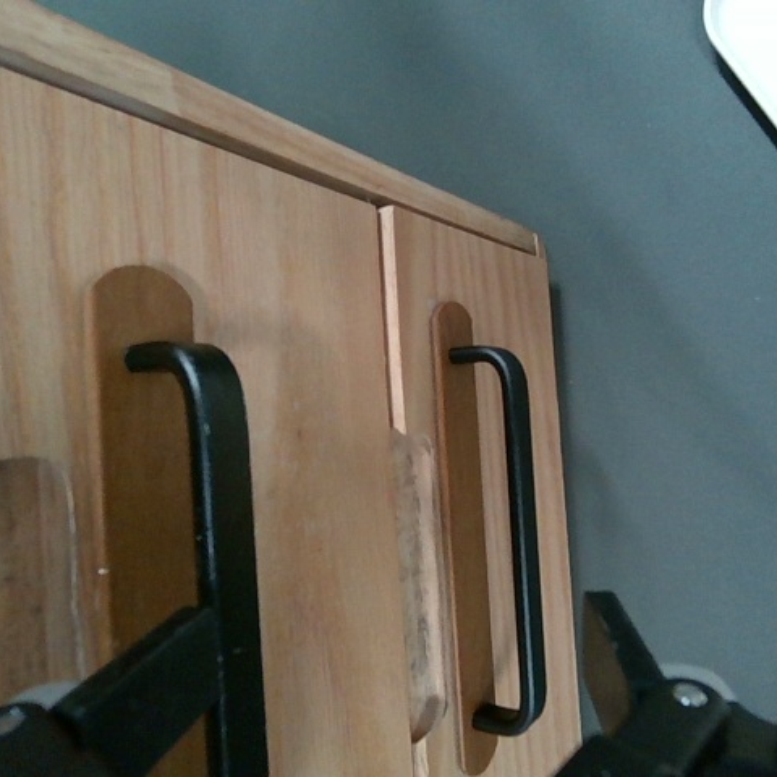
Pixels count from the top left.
| sideways alignment to the handle at pixel (494, 719) (cm; use signs: + is right) | 3.6 |
| gripper advance to level with the handle at pixel (494, 719) (cm) | 10.0 |
| EE-frame vertical error the handle at pixel (494, 719) (cm; count down as positive) | 10.2 |
